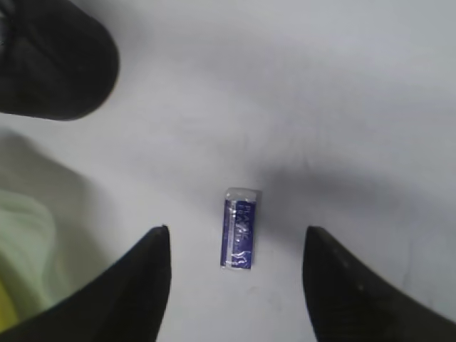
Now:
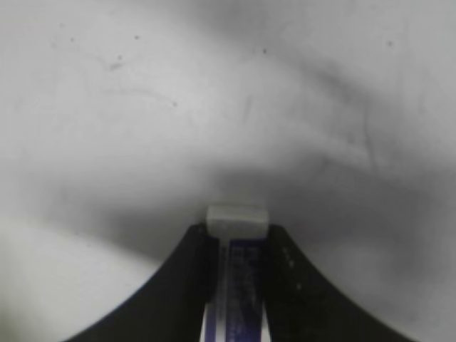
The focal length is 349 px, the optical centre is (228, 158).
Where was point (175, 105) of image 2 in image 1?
[218, 139]
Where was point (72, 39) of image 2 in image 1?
[177, 109]
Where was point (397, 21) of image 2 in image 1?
[315, 109]
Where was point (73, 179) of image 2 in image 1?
[165, 173]
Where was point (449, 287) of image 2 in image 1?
[351, 242]
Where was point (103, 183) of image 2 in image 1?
[179, 176]
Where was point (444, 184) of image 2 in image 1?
[343, 183]
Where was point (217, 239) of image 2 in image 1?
[230, 201]
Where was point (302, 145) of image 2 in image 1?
[275, 161]
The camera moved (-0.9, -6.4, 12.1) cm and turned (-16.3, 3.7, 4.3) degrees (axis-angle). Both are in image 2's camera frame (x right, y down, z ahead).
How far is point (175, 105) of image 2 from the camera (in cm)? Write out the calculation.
Match in image 1: (218, 139)
Lens distortion: small
Corrected for the turn = (218, 139) rotated by (16.3, -3.7, -4.3) degrees = (189, 37)
Shift in y = 37 - 105 = -68 px
Pixels from centre = 37 - 158 = -121 px
Depth = (focal length * move down - pixels from centre * move ahead) / shift = (349 * (-6.4) - (-121) * 12.1) / (-68) = (-2233.6 - (-1464.1)) / (-68) = -769.5 / (-68) = 11.3 cm
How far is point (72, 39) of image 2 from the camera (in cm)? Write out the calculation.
Match in image 1: (177, 109)
Lens distortion: small
Corrected for the turn = (177, 109) rotated by (16.3, -3.7, -4.3) degrees = (140, 5)
Shift in x = 140 - 72 = 68 px
Pixels from centre = 140 - 228 = -88 px
Depth = (focal length * move right - pixels from centre * move ahead) / shift = (349 * (-0.9) - (-88) * 12.1) / 68 = (-314.1 - (-1064.8)) / 68 = 750.7 / 68 = 11.0 cm
